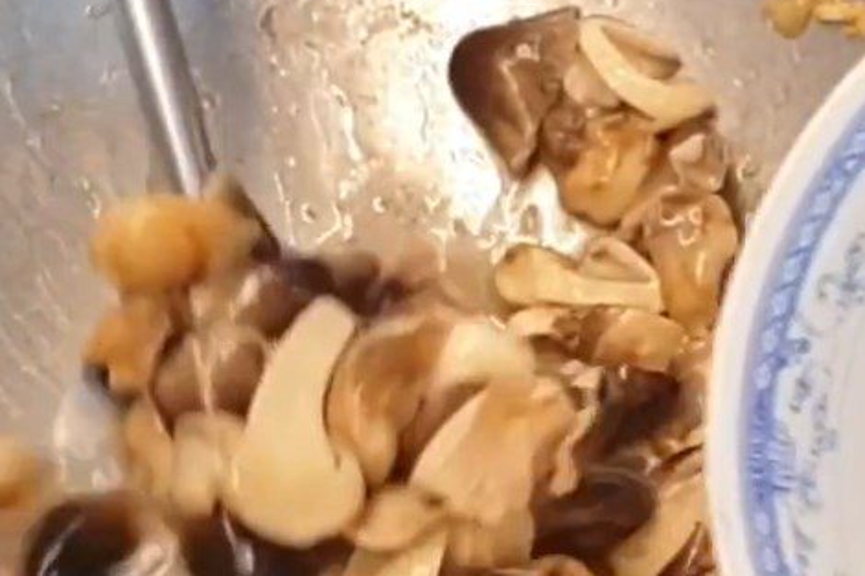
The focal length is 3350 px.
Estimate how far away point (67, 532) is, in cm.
59.7
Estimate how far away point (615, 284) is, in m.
0.62
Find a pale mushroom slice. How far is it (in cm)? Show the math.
Location: (297, 438)
Opposite edges: (284, 543), (315, 299)
Size in pixels = sqrt((315 - 284)^2 + (543 - 299)^2) = 246 px
True size ≈ 4.3 cm
Distance = focal length * true size / size in pixels = 3350 * 4.3 / 246 = 58.6 cm
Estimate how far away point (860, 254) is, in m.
0.52
